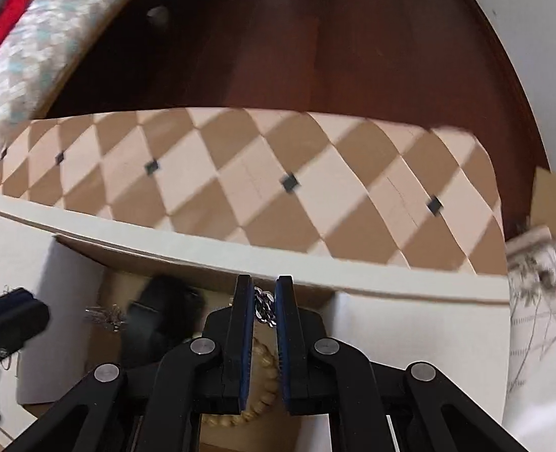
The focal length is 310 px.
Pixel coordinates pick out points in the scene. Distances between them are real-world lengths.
Point (x=154, y=201) lies at a distance from point (x=29, y=11) of about 0.57 m.
Between point (x=395, y=130) and point (x=239, y=357), the one more in the foreground is point (x=239, y=357).
Of point (x=154, y=201) and point (x=29, y=11), the lower depth value goes to point (x=154, y=201).
From the look of it, point (x=78, y=223) is 0.24 m from the camera.
Point (x=78, y=223) and point (x=395, y=130) are 0.30 m apart.
Of point (x=11, y=262) and point (x=26, y=315), the camera is farther from point (x=11, y=262).
The Euclidean distance from point (x=26, y=315) to point (x=11, y=262) measures 0.18 m.
